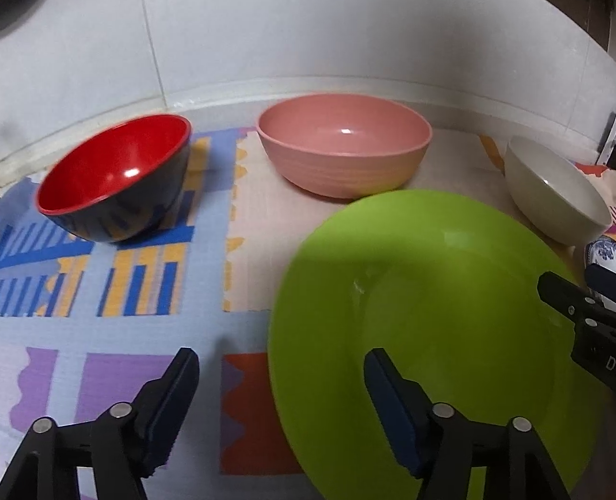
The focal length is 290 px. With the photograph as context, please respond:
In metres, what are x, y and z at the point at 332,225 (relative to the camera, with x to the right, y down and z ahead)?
(0.014, -0.014, 0.161)

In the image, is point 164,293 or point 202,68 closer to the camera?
point 164,293

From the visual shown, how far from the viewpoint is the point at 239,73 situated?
243 mm

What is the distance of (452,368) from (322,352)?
0.225ft

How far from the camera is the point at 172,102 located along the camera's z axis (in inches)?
9.79

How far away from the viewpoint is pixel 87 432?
5.4 centimetres

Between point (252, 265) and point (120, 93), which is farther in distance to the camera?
point (120, 93)

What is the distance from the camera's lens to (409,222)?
6.78 inches

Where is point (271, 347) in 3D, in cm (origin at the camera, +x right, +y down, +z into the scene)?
(-1.4, 3.9, 11.2)

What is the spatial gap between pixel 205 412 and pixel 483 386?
0.14m

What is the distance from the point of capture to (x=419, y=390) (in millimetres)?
81

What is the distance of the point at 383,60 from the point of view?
247mm

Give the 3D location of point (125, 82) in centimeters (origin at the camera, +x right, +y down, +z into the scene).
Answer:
(-17.5, -17.6, 21.8)

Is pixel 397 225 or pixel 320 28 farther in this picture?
pixel 320 28

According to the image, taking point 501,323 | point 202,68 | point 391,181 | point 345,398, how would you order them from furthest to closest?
point 202,68
point 391,181
point 501,323
point 345,398

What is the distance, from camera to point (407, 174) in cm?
17.8

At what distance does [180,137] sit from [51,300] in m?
0.15

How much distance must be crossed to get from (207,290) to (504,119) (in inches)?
15.14

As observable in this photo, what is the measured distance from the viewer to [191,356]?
9.4 centimetres

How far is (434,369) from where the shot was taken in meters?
0.12

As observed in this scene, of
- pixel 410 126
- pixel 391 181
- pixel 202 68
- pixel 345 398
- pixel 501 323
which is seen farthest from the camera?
pixel 202 68

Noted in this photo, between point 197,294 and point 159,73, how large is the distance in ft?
0.74

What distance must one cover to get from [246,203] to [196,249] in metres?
0.05
